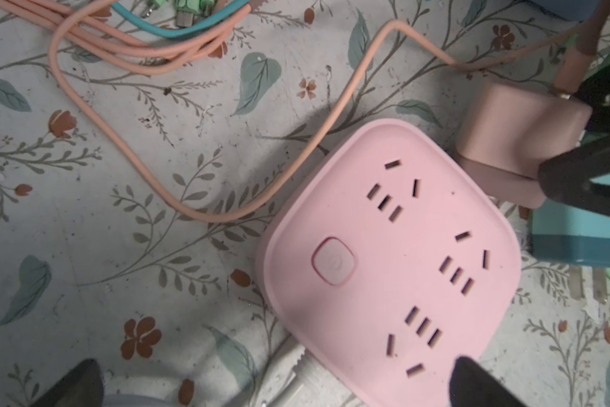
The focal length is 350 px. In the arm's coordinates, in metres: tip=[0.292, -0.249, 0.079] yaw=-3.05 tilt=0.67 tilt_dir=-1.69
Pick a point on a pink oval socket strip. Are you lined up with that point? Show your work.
Pink oval socket strip: at (391, 261)
Spot straight below the gripper: (246, 327)
Offset right in the picture ≈ 0.055 m
Offset up in the picture ≈ 0.027 m
Picture right, in the arm's axes = (cos(yaw), sin(yaw)) = (cos(-3.05), sin(-3.05)) = (-0.996, -0.091)
Picture up, in the arm's axes = (-sin(yaw), cos(yaw)) = (0.091, -0.996)
Move = offset right · picture right + offset up · picture up = 0.055 · (-0.996, -0.091) + 0.027 · (0.091, -0.996) = (-0.052, -0.032) m
Goal = tip + move = (0.292, -0.249) + (-0.052, -0.032) = (0.240, -0.281) m
Distance to move = √((-0.052)² + (-0.032)²) = 0.061 m
Lined up (within 0.02 m)? 0.061 ≥ 0.02, so no
